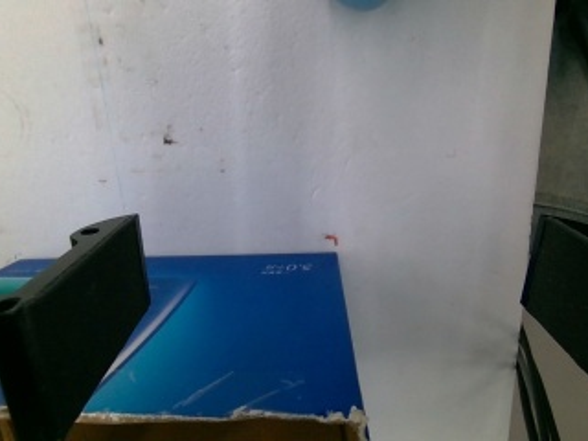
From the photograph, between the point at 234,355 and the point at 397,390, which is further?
the point at 397,390

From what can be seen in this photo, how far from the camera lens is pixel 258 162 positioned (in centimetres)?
28.1

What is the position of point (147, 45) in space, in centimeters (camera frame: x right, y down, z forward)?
(-9.6, -11.6, 26.3)

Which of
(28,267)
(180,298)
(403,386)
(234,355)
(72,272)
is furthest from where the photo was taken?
(403,386)

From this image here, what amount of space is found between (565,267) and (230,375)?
0.127m

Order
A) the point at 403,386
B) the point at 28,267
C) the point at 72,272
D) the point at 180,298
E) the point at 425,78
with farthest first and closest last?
the point at 403,386 → the point at 28,267 → the point at 425,78 → the point at 180,298 → the point at 72,272

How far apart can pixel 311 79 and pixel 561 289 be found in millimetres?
214

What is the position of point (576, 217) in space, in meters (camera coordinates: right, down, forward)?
(0.250, -0.002, 0.348)

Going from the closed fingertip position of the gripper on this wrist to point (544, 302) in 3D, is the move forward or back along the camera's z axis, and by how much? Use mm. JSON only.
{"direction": "back", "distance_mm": 22}

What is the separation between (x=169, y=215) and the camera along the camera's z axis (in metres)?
0.293

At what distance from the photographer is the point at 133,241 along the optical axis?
9.4 cm

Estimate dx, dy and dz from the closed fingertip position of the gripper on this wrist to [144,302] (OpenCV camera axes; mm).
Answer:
(-49, 13, -13)

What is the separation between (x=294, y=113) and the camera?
0.271 m

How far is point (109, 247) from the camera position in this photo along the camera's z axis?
84 millimetres

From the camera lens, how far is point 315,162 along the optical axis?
27.9cm

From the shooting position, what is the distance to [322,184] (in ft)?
0.929

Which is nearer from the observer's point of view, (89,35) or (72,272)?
(72,272)

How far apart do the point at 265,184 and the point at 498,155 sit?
0.164 m

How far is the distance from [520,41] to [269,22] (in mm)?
163

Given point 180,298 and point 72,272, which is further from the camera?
point 180,298

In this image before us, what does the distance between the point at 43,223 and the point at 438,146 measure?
29.3 centimetres

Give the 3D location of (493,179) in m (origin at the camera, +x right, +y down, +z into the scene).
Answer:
(0.140, -0.029, 0.277)

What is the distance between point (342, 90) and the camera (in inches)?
10.46

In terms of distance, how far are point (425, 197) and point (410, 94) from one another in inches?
2.82

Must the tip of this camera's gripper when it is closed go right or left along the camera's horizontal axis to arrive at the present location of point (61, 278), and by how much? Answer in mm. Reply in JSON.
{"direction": "left", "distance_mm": 52}

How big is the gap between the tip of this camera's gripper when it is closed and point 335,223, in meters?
0.178

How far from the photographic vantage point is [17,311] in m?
0.061
